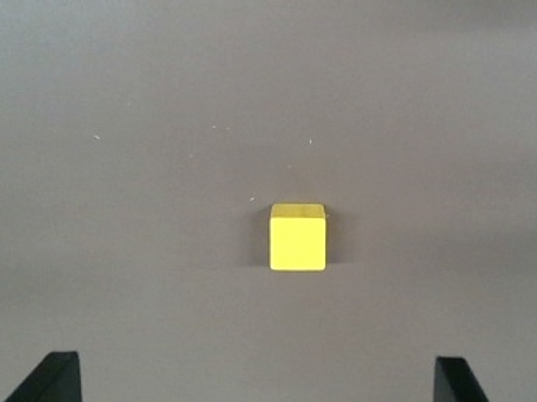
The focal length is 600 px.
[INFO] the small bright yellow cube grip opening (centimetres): 4.8
